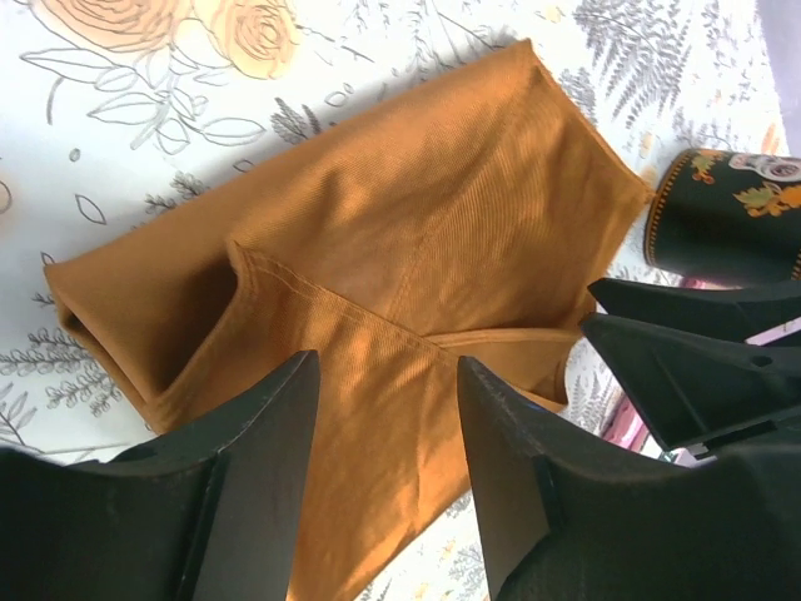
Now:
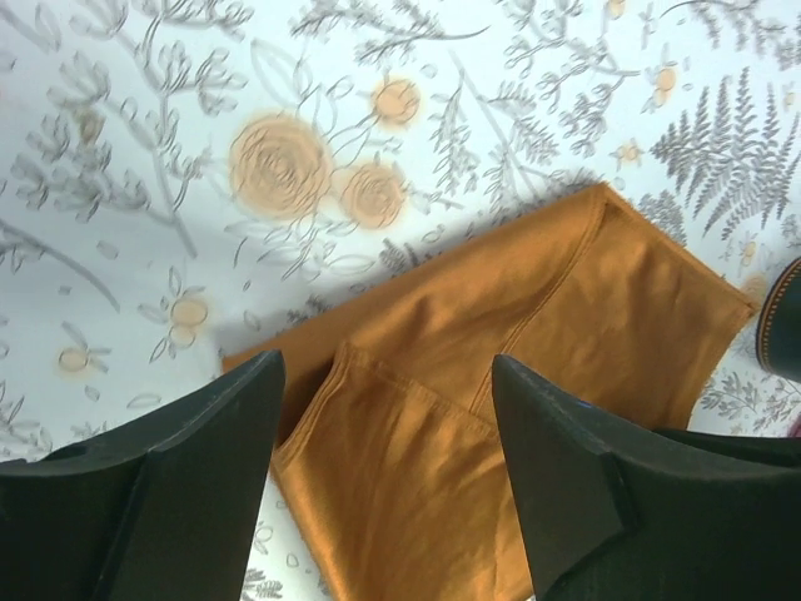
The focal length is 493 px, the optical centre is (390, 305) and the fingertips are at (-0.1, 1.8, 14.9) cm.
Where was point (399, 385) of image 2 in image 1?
[302, 292]
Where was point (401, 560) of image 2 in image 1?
[320, 495]
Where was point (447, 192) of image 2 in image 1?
[355, 37]
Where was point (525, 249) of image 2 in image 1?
[450, 113]
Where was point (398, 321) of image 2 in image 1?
[301, 208]
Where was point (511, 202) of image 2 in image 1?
[430, 60]
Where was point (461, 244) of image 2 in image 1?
[374, 108]
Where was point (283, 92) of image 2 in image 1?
out of view
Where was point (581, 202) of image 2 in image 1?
[508, 60]
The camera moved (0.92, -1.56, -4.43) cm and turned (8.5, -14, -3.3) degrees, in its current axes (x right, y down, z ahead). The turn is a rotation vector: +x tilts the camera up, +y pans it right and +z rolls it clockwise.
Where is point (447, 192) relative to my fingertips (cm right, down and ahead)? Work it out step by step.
Same point in image 1: (355, 37)
Lens distortion: small
With the camera's turn undone = (355, 37) rotated by (-8.5, 14, 3.3) degrees = (488, 124)
Disparity in y = 124 - 192 = -68 px
Pixels from centre = 124 - 305 = -181 px
Depth = (focal length × move down - pixels from centre × move ahead) / disparity = (493 × (-1.56) - (-181) × (-4.43)) / (-68) = (-769.08 - 801.83) / (-68) = -1570.91 / (-68) = 23.1 cm
Right of the camera = (x - centre x) × depth / focal length = (447 - 390) × 23.1 / 493 = 2.7 cm
Down from the camera = (y - centre y) × depth / focal length = (192 - 305) × 23.1 / 493 = -5.3 cm
From the fingertips = (right, down, depth) - fingertips = (2.7, -5.3, 23.1) - (-0.1, 1.8, 14.9) = (2.8, -7.1, 8.2) cm
Between the fingers? no
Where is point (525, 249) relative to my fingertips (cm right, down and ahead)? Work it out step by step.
Same point in image 1: (450, 113)
Lens distortion: small
With the camera's turn undone = (450, 113) rotated by (-8.5, 14, 3.3) degrees = (582, 191)
Disparity in y = 191 - 249 = -58 px
Pixels from centre = 191 - 305 = -114 px
Depth = (focal length × move down - pixels from centre × move ahead) / disparity = (493 × (-1.56) - (-114) × (-4.43)) / (-58) = (-769.08 - 505.02) / (-58) = -1274.1 / (-58) = 22.0 cm
Right of the camera = (x - centre x) × depth / focal length = (525 - 390) × 22.0 / 493 = 6.0 cm
Down from the camera = (y - centre y) × depth / focal length = (249 - 305) × 22.0 / 493 = -2.5 cm
From the fingertips = (right, down, depth) - fingertips = (6.0, -2.5, 22.0) - (-0.1, 1.8, 14.9) = (6.1, -4.3, 7.1) cm
Between the fingers? no
